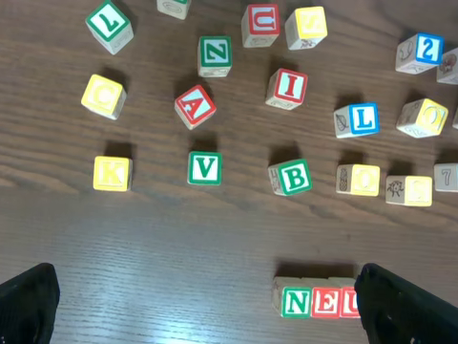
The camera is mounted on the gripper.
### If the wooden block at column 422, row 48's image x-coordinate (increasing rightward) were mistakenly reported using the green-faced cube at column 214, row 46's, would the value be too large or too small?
Too small.

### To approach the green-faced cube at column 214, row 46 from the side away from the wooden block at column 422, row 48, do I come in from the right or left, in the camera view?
Left.

